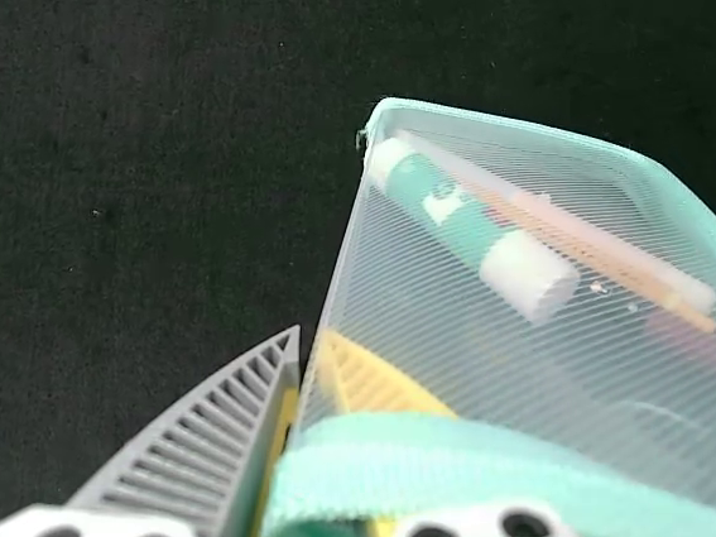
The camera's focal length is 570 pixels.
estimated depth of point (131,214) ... 246 millimeters.
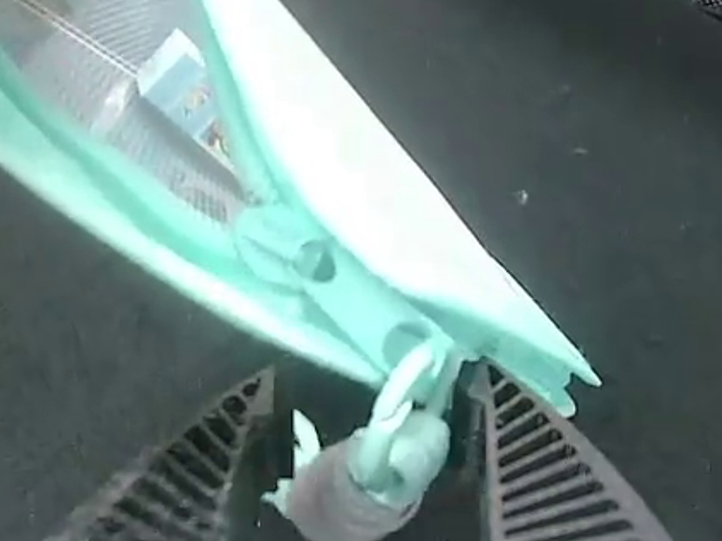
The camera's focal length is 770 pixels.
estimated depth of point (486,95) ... 377 millimeters.
